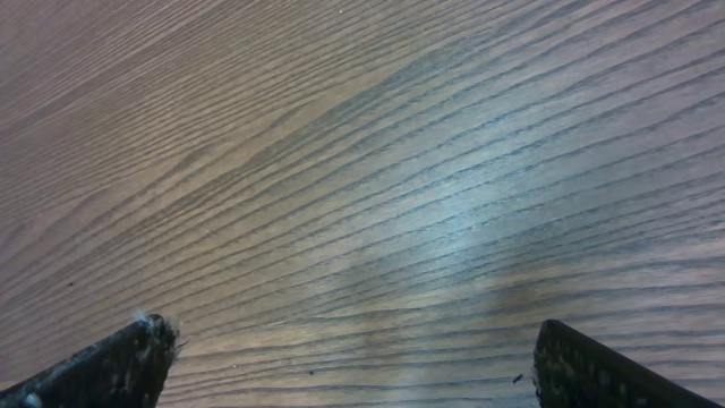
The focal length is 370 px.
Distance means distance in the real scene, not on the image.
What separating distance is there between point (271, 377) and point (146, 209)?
5.64 inches

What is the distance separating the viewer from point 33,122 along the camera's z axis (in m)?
0.309

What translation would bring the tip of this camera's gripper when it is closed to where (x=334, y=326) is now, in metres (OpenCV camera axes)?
(-0.013, 0.031, 0.100)

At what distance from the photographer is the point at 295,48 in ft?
0.742

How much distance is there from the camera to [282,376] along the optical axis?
0.662 feet

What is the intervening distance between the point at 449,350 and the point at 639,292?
0.275ft

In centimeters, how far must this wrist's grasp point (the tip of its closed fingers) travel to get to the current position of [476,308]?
9.6

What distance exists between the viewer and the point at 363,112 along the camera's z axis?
0.205 m

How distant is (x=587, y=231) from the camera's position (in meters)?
0.160

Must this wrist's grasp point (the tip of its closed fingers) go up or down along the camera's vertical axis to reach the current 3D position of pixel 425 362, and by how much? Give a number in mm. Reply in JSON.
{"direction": "down", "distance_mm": 42}

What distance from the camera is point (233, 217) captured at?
226 millimetres

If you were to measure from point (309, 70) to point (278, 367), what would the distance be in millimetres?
172

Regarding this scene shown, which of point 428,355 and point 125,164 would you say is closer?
point 428,355

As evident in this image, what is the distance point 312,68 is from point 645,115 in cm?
17.0

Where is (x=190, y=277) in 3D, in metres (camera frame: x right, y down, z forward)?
(-0.107, 0.047, 0.232)

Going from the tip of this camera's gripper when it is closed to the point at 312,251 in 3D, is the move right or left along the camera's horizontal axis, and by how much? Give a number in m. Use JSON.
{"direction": "left", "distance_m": 0.026}

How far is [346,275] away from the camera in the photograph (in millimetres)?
196

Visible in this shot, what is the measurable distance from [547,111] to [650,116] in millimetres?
41

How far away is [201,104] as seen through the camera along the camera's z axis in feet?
0.810

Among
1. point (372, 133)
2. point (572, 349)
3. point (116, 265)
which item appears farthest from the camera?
point (116, 265)

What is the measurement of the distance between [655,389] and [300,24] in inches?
9.23

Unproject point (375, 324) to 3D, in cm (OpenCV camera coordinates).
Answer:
(0.8, 6.3, 18.8)

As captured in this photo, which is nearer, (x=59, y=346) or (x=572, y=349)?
(x=572, y=349)

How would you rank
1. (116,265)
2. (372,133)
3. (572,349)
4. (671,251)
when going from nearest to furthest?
(572,349)
(671,251)
(372,133)
(116,265)

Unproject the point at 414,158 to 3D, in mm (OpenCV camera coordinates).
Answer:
(29, -23, 192)

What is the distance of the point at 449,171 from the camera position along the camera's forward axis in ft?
0.605

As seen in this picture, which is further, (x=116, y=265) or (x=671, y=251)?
(x=116, y=265)
